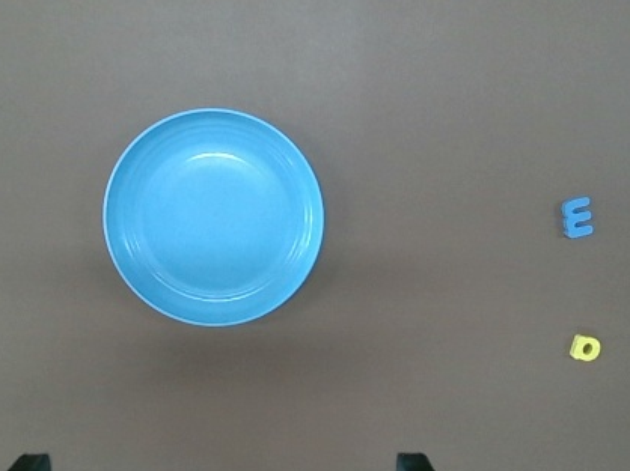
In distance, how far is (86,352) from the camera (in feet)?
1.804

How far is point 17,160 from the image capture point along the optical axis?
1.687 feet

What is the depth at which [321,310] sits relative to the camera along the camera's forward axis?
56.6 cm

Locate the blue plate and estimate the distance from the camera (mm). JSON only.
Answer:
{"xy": [214, 217], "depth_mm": 536}

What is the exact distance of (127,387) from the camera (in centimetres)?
56.0

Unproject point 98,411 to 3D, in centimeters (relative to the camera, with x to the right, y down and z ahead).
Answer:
(-21.5, 17.6, 56.1)

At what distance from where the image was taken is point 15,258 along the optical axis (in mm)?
528

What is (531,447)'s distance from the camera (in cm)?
61.3

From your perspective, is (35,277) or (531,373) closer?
(35,277)

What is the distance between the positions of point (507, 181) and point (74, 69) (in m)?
0.410

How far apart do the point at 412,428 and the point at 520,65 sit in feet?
1.191

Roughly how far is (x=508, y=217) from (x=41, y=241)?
44.2cm

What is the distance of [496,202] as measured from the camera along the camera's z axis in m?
0.566

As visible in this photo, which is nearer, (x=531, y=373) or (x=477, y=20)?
(x=477, y=20)

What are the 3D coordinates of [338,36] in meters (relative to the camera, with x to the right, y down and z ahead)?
(0.020, -0.177, 0.527)

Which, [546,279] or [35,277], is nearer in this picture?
[35,277]

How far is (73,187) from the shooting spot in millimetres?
523

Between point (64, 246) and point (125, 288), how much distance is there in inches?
2.76
